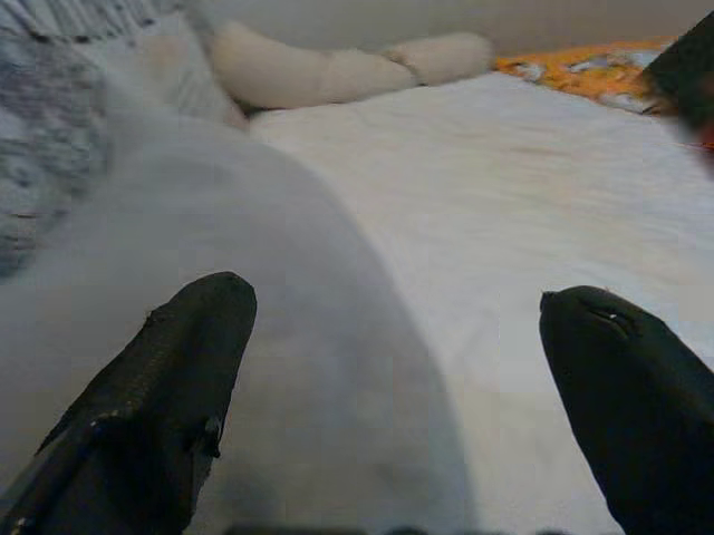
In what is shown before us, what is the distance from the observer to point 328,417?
7.14 inches

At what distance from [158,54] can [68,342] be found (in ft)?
1.973

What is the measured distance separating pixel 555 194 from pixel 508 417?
38.7cm

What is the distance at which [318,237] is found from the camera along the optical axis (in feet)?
0.851

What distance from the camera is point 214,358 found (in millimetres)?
81

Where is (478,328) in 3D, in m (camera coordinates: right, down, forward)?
(0.104, 0.055, 0.405)

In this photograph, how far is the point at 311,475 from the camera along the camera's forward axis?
6.80 inches

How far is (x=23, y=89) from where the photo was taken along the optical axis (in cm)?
29.7

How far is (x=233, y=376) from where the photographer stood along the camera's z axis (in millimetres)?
95

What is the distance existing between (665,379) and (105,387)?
0.261 ft

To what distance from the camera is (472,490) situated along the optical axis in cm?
28.8

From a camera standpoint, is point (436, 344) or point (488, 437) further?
point (436, 344)

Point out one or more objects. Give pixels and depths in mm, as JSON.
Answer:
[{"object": "pillow", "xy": [167, 73], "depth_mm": 631}]

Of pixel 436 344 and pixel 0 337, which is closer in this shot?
pixel 0 337

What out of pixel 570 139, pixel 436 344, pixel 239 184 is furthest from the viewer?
pixel 570 139

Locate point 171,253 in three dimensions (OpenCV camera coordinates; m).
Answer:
(-0.082, -0.006, 0.197)

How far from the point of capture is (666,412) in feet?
0.210

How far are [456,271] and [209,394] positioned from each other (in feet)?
1.399
